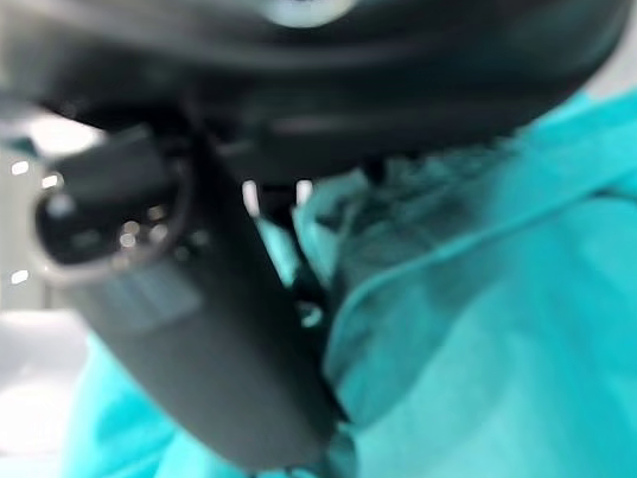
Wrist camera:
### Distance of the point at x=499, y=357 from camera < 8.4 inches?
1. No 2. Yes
2

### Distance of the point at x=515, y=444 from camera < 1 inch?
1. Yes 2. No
2

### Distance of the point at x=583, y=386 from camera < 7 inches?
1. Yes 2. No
1

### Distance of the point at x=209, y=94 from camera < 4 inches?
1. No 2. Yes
2

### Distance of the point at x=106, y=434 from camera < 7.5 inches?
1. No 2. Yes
2

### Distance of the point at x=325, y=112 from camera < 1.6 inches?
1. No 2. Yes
1

